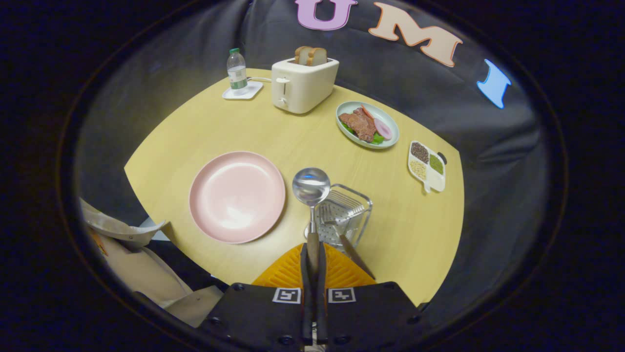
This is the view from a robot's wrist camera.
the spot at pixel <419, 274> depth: 271 mm
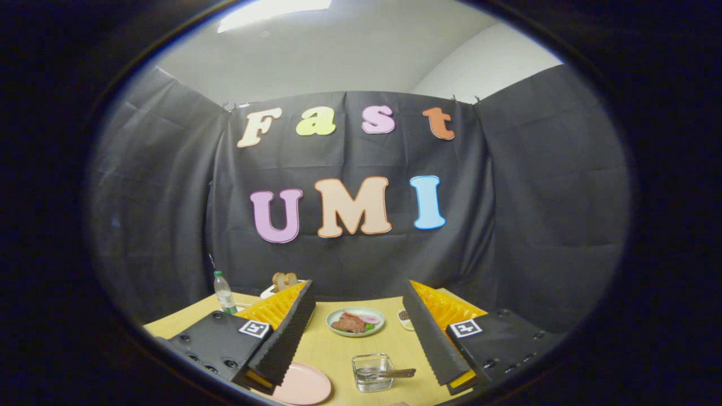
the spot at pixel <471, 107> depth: 917 mm
